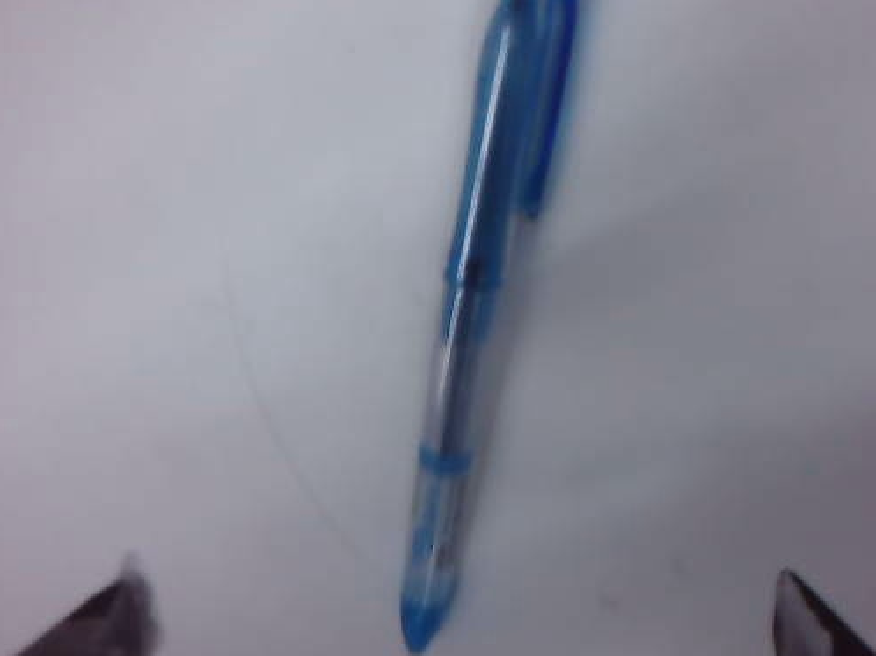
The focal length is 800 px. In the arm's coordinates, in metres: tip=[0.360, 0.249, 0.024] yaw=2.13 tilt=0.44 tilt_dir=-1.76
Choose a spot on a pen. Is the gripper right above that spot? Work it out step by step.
Pen: pixel (521, 71)
Spot straight below the gripper: (603, 386)
Offset right in the image ≈ -0.014 m
Offset up in the image ≈ 0.059 m
Image right, in the arm's axes = (cos(yaw), sin(yaw)) = (cos(2.13), sin(2.13)) = (-0.531, 0.848)
Image up, in the arm's axes = (-sin(yaw), cos(yaw)) = (-0.848, -0.531)
Move = offset right · image right + offset up · image up = -0.014 · (-0.531, 0.848) + 0.059 · (-0.848, -0.531) = (-0.043, -0.043) m
New position = tip + move = (0.360, 0.249) + (-0.043, -0.043) = (0.317, 0.206) m
Distance to move = √((-0.043)² + (-0.043)²) = 0.061 m
Lined up (within 0.02 m)? 0.061 ≥ 0.02, so no
